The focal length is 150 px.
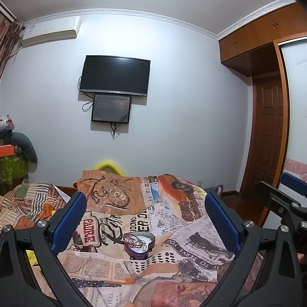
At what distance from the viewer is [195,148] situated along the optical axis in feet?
5.98

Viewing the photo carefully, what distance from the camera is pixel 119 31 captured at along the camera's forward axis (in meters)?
1.28

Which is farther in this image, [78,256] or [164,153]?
[164,153]

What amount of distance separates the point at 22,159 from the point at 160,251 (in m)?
1.70

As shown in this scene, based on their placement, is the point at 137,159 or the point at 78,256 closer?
the point at 78,256

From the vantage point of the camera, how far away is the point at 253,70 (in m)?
1.57

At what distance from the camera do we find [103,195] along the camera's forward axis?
697 mm

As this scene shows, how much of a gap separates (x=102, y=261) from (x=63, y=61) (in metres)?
1.87

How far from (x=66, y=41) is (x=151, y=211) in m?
2.02

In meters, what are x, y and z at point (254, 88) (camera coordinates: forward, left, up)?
(1.771, -1.676, 1.054)

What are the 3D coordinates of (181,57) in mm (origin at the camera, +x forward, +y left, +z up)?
(1541, -376, 1236)

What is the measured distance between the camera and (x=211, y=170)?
6.463 feet

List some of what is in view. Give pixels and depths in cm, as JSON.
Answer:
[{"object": "door", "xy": [266, 132], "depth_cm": 163.9}, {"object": "purple heart-shaped tin", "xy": [139, 246], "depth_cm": 37.3}, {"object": "newspaper-print bedspread", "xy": [103, 267], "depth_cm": 27.7}]

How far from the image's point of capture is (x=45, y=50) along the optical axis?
107.7 centimetres

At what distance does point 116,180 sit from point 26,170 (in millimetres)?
1340

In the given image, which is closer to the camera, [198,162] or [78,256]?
[78,256]

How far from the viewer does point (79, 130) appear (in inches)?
55.91

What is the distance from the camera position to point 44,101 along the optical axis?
123.5 centimetres
